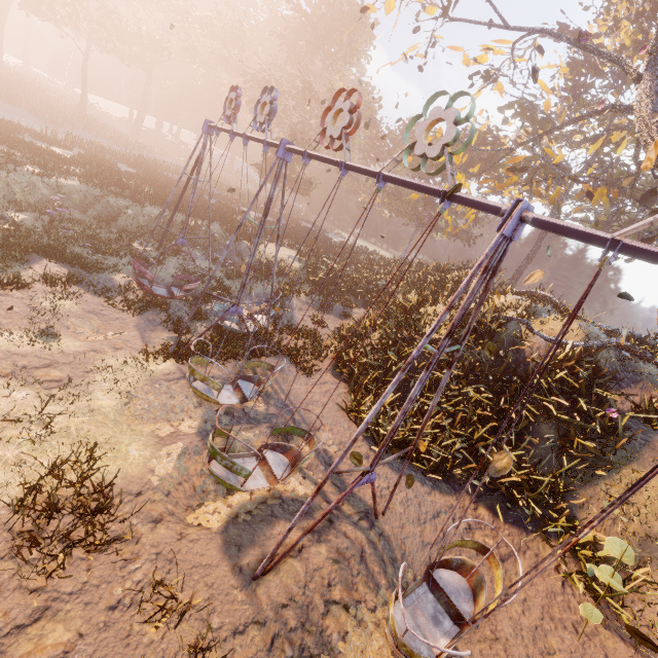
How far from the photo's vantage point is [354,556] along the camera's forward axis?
6016 millimetres

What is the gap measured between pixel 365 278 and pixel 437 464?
15.5m

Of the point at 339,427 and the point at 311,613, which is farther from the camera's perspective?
the point at 339,427

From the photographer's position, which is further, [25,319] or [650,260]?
[25,319]

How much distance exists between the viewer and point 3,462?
5121 millimetres

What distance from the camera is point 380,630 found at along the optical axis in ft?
17.7

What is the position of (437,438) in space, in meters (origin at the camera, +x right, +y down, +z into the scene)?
(3.32, 3.35, 10.07)

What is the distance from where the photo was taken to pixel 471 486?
8773 millimetres

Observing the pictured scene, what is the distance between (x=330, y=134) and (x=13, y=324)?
8.91 meters

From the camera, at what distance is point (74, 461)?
5457mm

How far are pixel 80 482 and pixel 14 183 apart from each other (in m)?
16.8

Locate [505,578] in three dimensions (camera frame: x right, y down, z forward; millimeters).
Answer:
(3835, 5423, 7156)

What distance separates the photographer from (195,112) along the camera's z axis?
236 feet

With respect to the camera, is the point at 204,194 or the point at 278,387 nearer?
the point at 278,387

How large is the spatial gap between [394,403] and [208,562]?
6913 mm

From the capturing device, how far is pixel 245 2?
64688mm

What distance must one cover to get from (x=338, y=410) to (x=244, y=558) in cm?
507

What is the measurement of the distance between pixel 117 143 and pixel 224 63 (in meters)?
22.9

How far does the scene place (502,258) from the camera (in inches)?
167

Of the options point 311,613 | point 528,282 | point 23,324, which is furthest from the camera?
point 23,324

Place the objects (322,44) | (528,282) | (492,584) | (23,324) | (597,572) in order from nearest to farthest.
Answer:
(528,282) < (597,572) < (492,584) < (23,324) < (322,44)

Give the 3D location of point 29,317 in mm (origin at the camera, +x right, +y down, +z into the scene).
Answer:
(-7828, -309, 8594)

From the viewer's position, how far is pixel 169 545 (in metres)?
5.02
